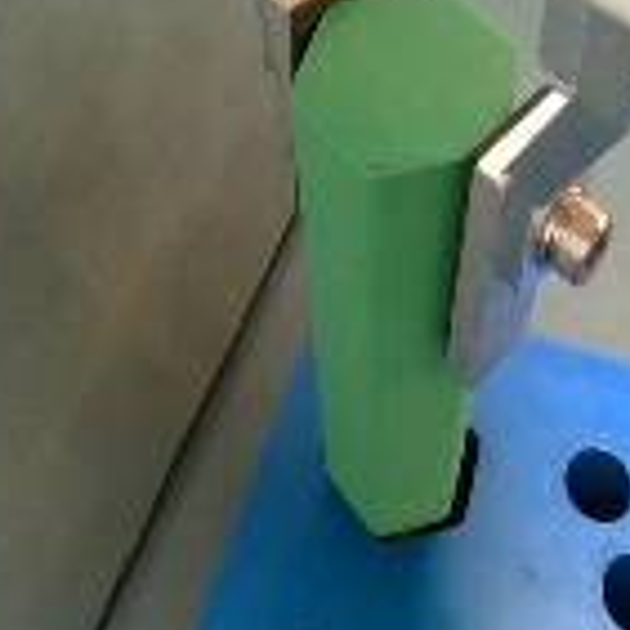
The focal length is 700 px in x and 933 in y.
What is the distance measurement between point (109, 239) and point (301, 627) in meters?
0.139

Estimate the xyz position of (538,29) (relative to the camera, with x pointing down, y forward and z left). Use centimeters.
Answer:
(-12.2, 40.3, -12.8)

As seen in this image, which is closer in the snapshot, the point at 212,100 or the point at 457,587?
the point at 457,587

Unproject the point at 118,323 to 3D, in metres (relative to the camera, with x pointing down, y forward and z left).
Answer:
(0.003, 0.260, 0.071)

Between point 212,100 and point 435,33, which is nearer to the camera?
point 435,33

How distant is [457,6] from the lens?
134 millimetres

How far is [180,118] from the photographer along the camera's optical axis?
297 mm

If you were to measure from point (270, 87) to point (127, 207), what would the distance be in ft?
0.307

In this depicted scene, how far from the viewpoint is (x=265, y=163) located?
1.060 feet

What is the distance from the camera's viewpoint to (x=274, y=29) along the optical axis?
13.6 centimetres

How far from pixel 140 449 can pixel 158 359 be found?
0.027 metres

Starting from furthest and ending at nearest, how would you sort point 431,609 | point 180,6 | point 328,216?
point 180,6, point 431,609, point 328,216

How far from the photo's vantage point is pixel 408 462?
6.50 inches

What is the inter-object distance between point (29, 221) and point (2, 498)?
7.1cm

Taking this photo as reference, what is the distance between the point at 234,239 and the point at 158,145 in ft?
0.136

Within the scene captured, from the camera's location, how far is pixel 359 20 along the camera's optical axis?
0.441ft

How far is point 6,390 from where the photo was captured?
228mm

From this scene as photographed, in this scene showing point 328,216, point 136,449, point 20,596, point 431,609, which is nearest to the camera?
point 328,216

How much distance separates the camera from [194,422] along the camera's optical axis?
0.279 m

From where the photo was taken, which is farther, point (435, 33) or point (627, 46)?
point (435, 33)

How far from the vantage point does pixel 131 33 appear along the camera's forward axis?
0.289m

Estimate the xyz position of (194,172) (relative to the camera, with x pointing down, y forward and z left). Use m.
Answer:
(-0.043, 0.296, 0.049)

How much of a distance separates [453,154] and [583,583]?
4.18 inches
